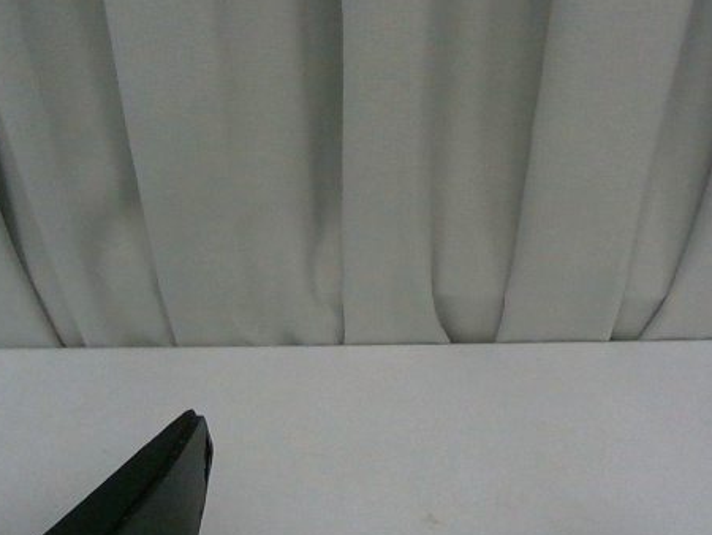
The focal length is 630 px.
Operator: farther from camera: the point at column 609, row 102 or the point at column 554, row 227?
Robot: The farther one is the point at column 554, row 227.
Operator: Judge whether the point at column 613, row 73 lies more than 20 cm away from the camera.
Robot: Yes.
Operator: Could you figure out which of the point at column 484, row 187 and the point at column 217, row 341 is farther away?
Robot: The point at column 217, row 341 sits farther back.
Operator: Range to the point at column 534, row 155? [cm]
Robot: Somewhere near 42.1 cm.
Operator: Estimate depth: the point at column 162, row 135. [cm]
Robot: I'd estimate 41.5 cm.
